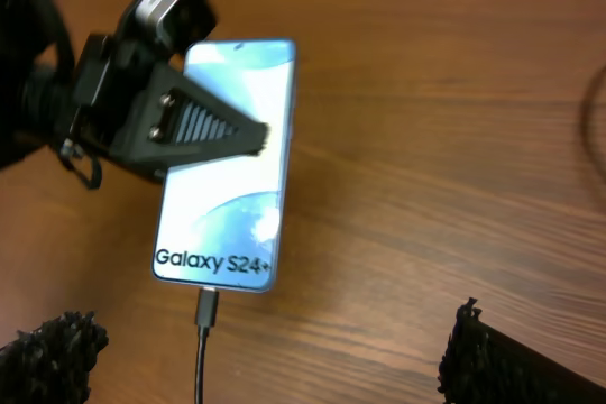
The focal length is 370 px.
How far is the fingertip position from the phone?
[A] 1.9 centimeters [B] 3.6 centimeters [C] 6.8 centimeters [D] 12.8 centimeters

D

